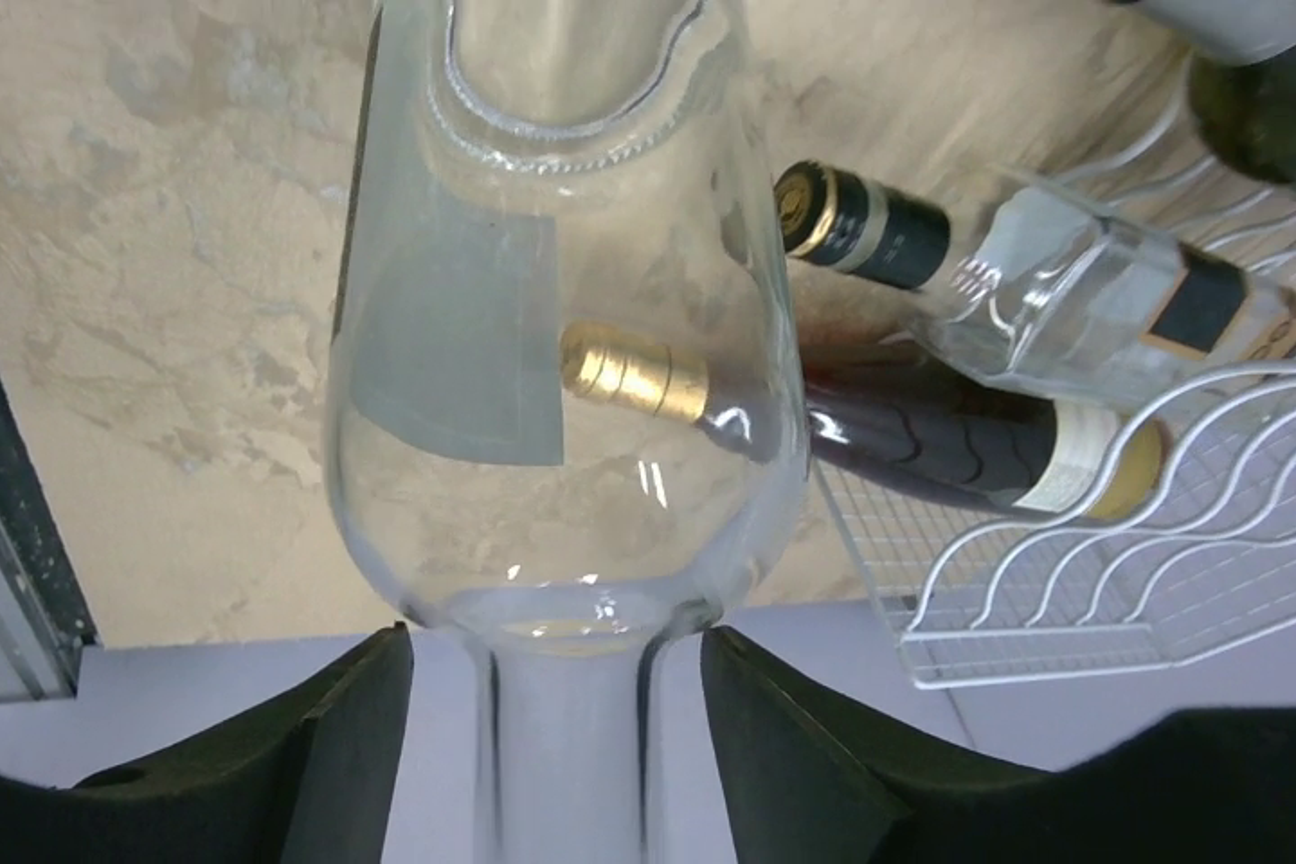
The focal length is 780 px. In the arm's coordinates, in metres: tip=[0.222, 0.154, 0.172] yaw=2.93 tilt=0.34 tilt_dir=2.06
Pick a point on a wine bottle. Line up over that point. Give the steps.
Wine bottle: at (1077, 310)
Spot straight below the gripper: (433, 114)
Offset right in the picture ≈ 0.197 m
Offset up in the picture ≈ -0.047 m
Picture right, in the arm's axes = (cos(yaw), sin(yaw)) = (cos(2.93), sin(2.93)) = (-0.978, 0.210)
Picture up, in the arm's axes = (-sin(yaw), cos(yaw)) = (-0.210, -0.978)
Move = offset right × picture right + offset up × picture up = 0.197 × (-0.978, 0.210) + (-0.047) × (-0.210, -0.978) = (-0.183, 0.087) m
New position = tip + move = (0.222, 0.154) + (-0.183, 0.087) = (0.039, 0.241) m
Distance to move = √((-0.183)² + 0.087²) = 0.203 m
Already lined up (within 0.02 m)? 0.203 ≥ 0.02, so no
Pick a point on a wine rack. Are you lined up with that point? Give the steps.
Wine rack: at (1039, 594)
Spot straight below the gripper: (433, 114)
Offset right in the picture ≈ 0.263 m
Offset up in the picture ≈ -0.229 m
Picture right, in the arm's axes = (cos(yaw), sin(yaw)) = (cos(2.93), sin(2.93)) = (-0.978, 0.210)
Picture up, in the arm's axes = (-sin(yaw), cos(yaw)) = (-0.210, -0.978)
Move = offset right × picture right + offset up × picture up = 0.263 × (-0.978, 0.210) + (-0.229) × (-0.210, -0.978) = (-0.209, 0.279) m
New position = tip + move = (0.222, 0.154) + (-0.209, 0.279) = (0.013, 0.433) m
Distance to move = √((-0.209)² + 0.279²) = 0.349 m
Lined up (within 0.02 m)? 0.349 ≥ 0.02, so no
